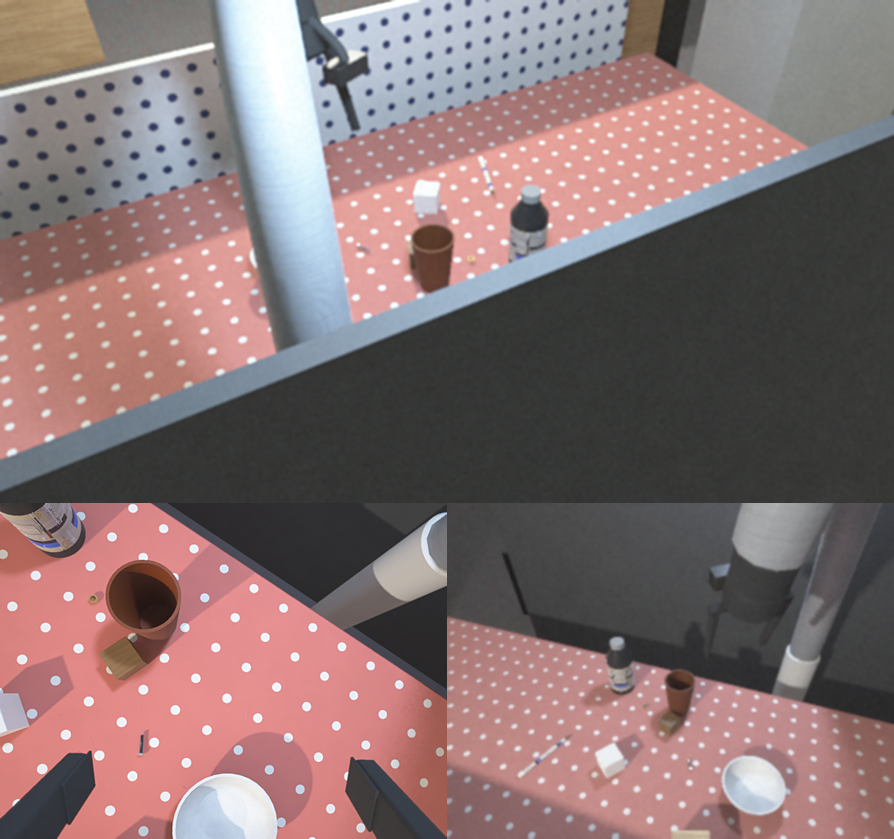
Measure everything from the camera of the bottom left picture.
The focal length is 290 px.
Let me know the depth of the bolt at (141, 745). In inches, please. The bolt at (141, 745) sits about 13.4 inches away.
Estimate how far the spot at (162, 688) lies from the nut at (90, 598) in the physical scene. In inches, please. That's roughly 5.3 inches.
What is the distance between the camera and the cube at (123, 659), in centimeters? Estimated at 31.7 centimeters.
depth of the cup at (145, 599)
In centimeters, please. 33.3 centimeters, roughly.
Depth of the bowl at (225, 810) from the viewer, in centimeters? About 34.4 centimeters.
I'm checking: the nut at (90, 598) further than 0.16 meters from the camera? Yes
